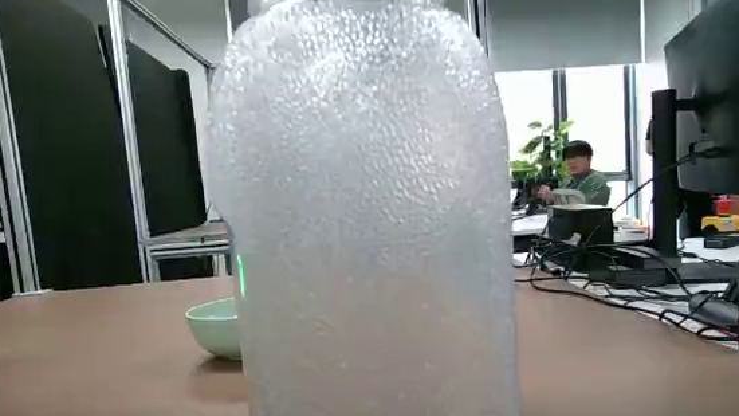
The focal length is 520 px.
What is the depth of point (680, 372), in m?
0.466
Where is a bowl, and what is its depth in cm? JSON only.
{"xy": [212, 321], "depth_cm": 56.3}
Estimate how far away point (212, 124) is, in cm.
13.3
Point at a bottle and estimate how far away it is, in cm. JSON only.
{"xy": [358, 159], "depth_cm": 12.0}
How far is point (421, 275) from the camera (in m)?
0.125
